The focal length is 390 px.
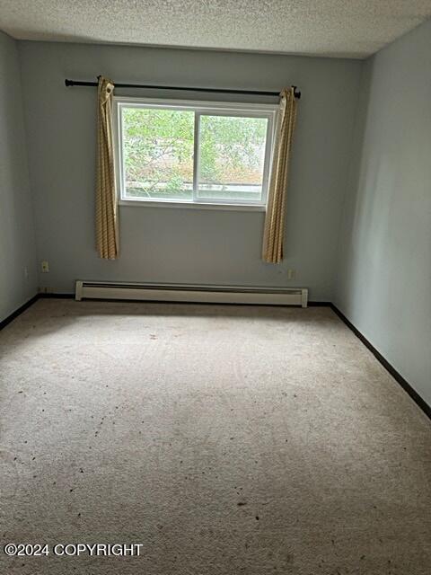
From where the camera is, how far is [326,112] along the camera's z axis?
3824 mm

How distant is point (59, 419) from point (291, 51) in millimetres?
3508

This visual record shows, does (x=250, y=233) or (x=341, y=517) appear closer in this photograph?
(x=341, y=517)

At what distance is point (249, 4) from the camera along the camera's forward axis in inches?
97.4

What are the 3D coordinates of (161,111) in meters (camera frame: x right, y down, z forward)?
(-0.53, -1.70, 3.80)

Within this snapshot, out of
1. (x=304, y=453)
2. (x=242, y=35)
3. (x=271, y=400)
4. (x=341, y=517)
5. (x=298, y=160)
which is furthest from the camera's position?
(x=298, y=160)

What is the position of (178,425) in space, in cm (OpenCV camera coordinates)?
(-21, 78, 222)

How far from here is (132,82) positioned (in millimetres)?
3666

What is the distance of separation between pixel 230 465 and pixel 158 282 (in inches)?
101

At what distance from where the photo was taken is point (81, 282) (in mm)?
4125

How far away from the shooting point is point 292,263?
4219 mm

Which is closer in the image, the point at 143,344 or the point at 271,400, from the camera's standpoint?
the point at 271,400

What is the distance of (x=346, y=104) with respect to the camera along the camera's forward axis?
3.81 m

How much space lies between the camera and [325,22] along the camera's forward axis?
8.93 feet

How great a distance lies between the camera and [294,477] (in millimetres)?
1879

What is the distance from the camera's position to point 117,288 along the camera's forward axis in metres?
4.12

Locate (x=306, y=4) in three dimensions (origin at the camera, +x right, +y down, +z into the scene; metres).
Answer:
(0.56, -1.75, 2.42)

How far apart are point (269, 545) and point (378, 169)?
2.92m

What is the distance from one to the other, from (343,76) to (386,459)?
337 cm

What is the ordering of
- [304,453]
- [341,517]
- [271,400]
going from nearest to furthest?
[341,517] < [304,453] < [271,400]

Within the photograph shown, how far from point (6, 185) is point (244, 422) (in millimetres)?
2902

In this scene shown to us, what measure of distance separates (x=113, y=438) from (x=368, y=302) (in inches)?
94.1

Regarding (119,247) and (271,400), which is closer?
(271,400)
